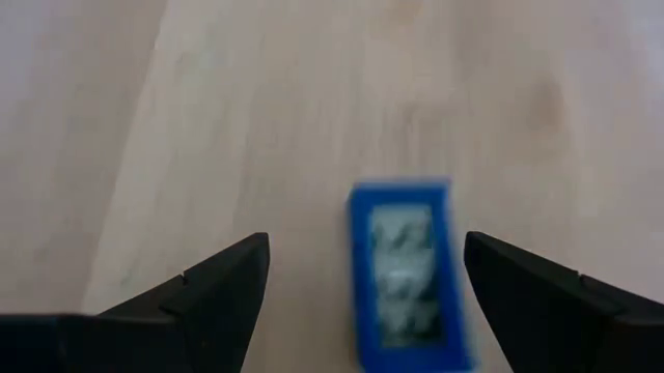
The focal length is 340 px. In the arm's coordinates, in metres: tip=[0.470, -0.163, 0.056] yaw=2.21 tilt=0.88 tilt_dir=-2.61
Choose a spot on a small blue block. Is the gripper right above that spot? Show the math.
Small blue block: pixel (407, 271)
Going straight down, the gripper lands at: (358, 256)
Offset right in the picture ≈ 0.017 m
Offset up in the picture ≈ -0.005 m
Picture right, in the arm's axes = (cos(yaw), sin(yaw)) = (cos(2.21), sin(2.21)) = (-0.597, 0.803)
Picture up, in the arm's axes = (-sin(yaw), cos(yaw)) = (-0.803, -0.597)
Move = offset right * picture right + offset up * picture up = 0.017 * (-0.597, 0.803) + (-0.005) * (-0.803, -0.597) = (-0.006, 0.017) m
Goal = tip + move = (0.470, -0.163) + (-0.006, 0.017) = (0.464, -0.146) m
Distance to move = sqrt((-0.006)^2 + 0.017^2) = 0.018 m
Lined up (within 0.02 m)? 0.018 < 0.02, so yes
